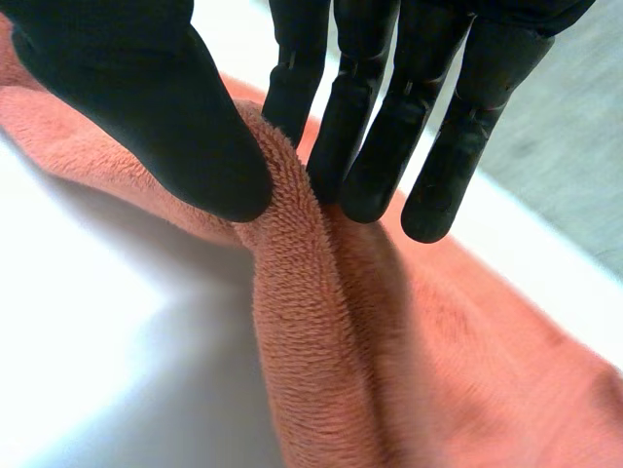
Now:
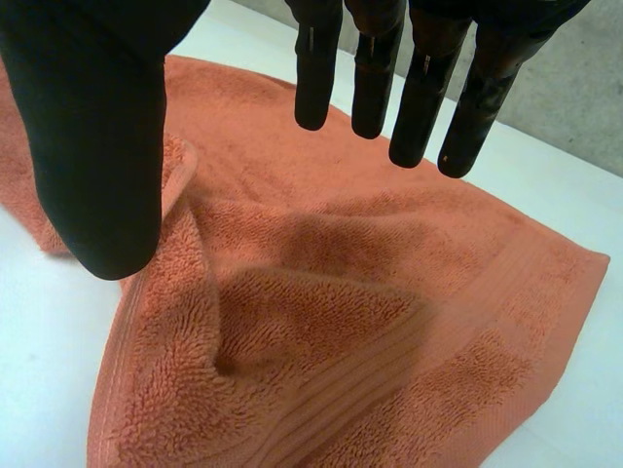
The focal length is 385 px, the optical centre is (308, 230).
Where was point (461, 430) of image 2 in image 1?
out of view
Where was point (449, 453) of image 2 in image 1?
out of view
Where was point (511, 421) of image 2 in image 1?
out of view
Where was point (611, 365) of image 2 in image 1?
out of view
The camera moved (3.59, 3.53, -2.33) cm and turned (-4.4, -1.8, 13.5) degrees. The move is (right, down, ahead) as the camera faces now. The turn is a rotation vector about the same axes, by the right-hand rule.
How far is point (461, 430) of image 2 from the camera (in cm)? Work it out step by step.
Same point in image 1: out of view, so can't triangulate
Depth ~ 17.7 cm
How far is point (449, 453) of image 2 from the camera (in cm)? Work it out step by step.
Same point in image 1: out of view, so can't triangulate
Depth ~ 16.8 cm
